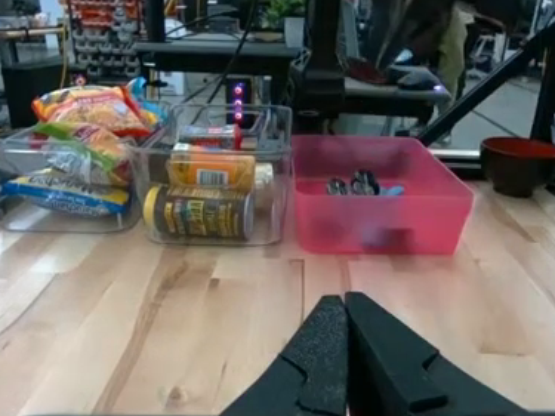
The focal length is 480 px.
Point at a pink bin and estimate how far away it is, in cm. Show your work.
Pixel: (407, 224)
Edges: (295, 195), (472, 195)
Size in the image = 472 - 295 = 177 px
Actual size ≈ 18.5 cm
Depth = focal length × actual size / size in the image = 480 × 18.5 / 177 = 50.2 cm
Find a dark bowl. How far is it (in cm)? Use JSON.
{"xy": [520, 160], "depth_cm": 64.3}
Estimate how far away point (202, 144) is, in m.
0.625
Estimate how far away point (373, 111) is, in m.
1.129
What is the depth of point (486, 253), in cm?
51.2
